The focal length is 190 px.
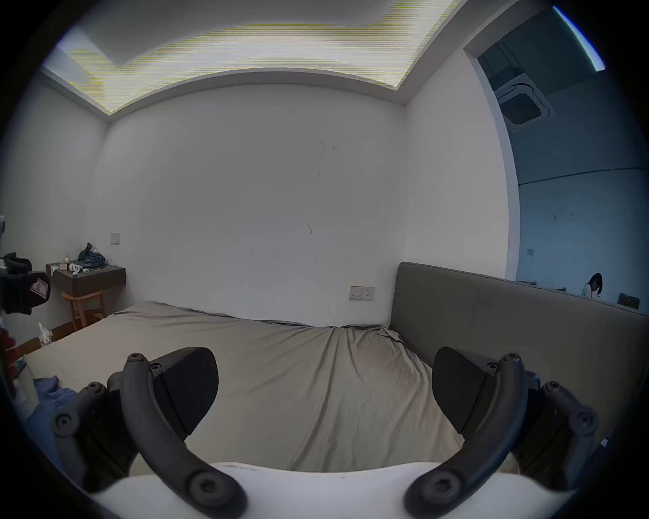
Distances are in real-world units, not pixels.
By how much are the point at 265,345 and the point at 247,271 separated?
51.2cm

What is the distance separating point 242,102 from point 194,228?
1.046m

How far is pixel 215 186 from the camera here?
1.134m

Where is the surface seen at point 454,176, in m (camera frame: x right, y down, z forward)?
(0.686, -0.443, 0.801)

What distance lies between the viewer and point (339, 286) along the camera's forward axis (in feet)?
4.253

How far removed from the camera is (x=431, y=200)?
1.014m

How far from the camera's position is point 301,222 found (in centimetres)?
122.8

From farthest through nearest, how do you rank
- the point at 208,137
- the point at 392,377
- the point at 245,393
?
1. the point at 208,137
2. the point at 392,377
3. the point at 245,393

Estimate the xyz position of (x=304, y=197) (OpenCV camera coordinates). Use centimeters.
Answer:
(-13.3, -41.4, 121.5)

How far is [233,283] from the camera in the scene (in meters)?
1.212

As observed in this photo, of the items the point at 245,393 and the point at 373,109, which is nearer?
the point at 245,393

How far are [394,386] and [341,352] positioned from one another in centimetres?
35.7

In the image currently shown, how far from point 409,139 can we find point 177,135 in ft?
6.153

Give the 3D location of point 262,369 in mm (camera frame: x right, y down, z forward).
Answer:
(-270, 477, 726)

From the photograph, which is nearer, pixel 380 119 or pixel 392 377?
pixel 392 377

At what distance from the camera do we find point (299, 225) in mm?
1229

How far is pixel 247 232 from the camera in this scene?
119.3cm

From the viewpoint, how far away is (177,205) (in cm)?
110.7

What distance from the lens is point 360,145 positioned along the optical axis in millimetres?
1222

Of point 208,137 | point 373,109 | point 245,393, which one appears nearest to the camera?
point 245,393

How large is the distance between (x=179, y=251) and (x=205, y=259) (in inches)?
9.35

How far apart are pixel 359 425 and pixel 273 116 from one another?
70.57 inches
